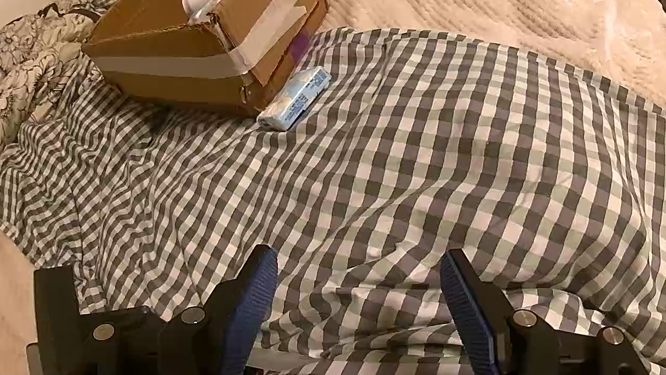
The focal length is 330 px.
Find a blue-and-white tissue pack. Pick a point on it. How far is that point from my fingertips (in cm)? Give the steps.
Where the fingertips would meet: at (362, 257), depth ≈ 12.9 cm
Blue-and-white tissue pack: at (302, 88), depth ≈ 30.0 cm
Ahead = object depth - fingertip depth = 30.0 - 12.9 = 17.1 cm
Right of the fingertips ≈ -5.6 cm
Down from the fingertips ≈ -11.2 cm
Distance = √(ahead² + right² + down²) = √(17.1² + (-5.6)² + (-11.2)²) = 21.2 cm
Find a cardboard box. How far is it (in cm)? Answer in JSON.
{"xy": [229, 65], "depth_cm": 27.8}
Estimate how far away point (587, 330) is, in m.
0.129
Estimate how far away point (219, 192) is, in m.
0.289
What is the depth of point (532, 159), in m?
0.171
